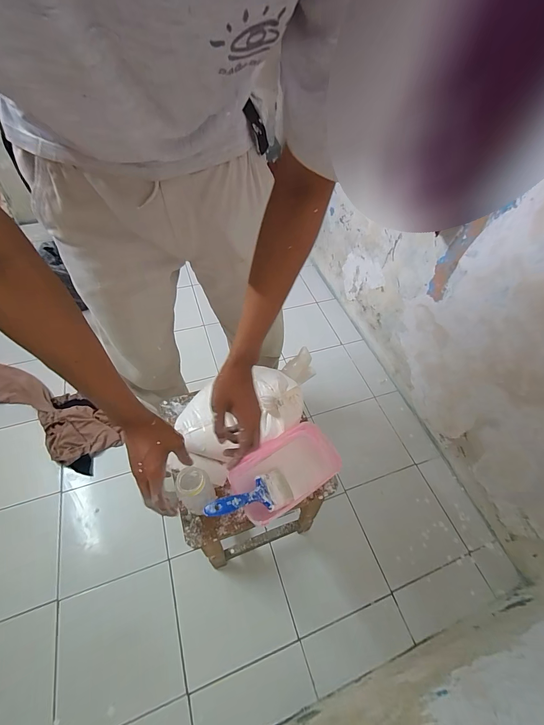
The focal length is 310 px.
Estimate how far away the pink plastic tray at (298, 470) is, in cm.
56.3
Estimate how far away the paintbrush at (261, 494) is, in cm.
50.3
